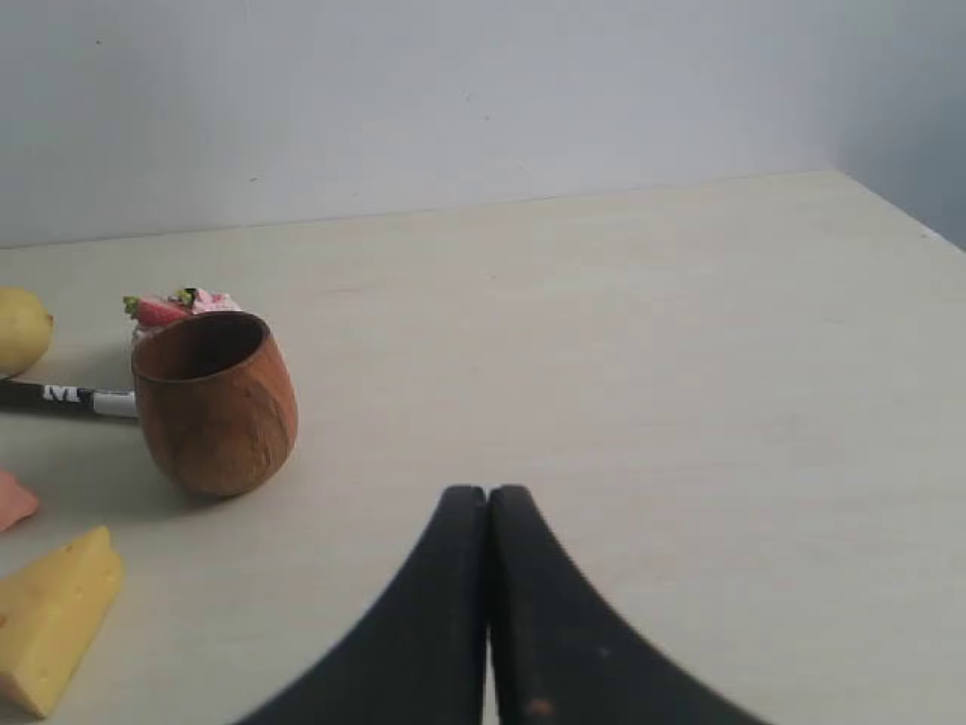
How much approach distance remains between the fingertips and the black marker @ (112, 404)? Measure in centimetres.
29.7 centimetres.
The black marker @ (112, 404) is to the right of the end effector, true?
Nope.
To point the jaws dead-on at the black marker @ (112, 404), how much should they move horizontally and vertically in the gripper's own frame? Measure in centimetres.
Left: 21.3 centimetres, down: 11.8 centimetres.
